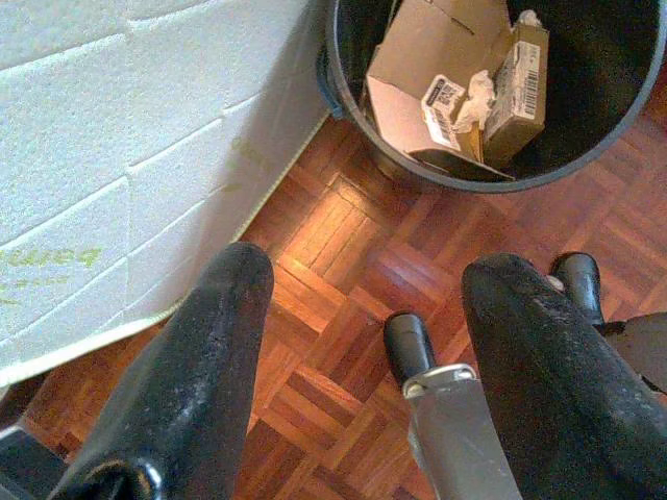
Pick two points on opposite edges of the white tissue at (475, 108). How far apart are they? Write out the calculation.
Physical size ≈ 7.3 cm
Endpoints: (467, 133), (488, 74)
Apparent size = √((488 - 467)² + (133 - 74)²) = 63 px
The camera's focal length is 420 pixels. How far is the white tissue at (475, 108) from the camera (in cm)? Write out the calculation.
Distance from the camera = focal length × physical size / apparent size = 420 × 7.3 / 63 = 48.7 cm
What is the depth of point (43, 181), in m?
0.25
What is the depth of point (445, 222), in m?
0.67
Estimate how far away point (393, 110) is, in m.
0.47
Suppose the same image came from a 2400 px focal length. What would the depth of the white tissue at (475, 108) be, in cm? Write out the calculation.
Distance from the camera = focal length × physical size / apparent size = 2400 × 7.3 / 63 = 278.1 cm
